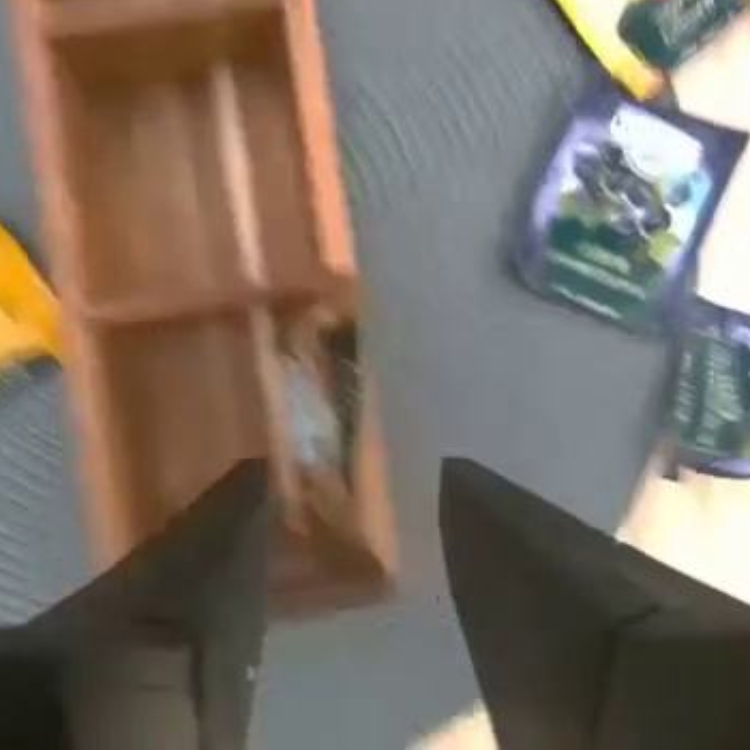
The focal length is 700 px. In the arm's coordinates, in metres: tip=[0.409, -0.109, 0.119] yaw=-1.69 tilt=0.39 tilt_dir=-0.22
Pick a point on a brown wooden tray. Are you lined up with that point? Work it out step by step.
Brown wooden tray: at (181, 127)
Where the gripper would land: (329, 452)
Gap right in the picture ≈ -0.043 m
Gap up in the picture ≈ 0.099 m
Picture right, in the arm's axes = (cos(yaw), sin(yaw)) = (cos(-1.69), sin(-1.69)) = (-0.119, -0.993)
Picture up, in the arm's axes = (-sin(yaw), cos(yaw)) = (0.993, -0.119)
Move = gap right · picture right + gap up · picture up = -0.043 · (-0.119, -0.993) + 0.099 · (0.993, -0.119) = (0.103, 0.031) m
Target = tip + move = (0.409, -0.109) + (0.103, 0.031) = (0.512, -0.078) m
Distance to move = √(0.103² + 0.031²) = 0.108 m
Lined up (within 0.02 m)? 0.108 ≥ 0.02, so no
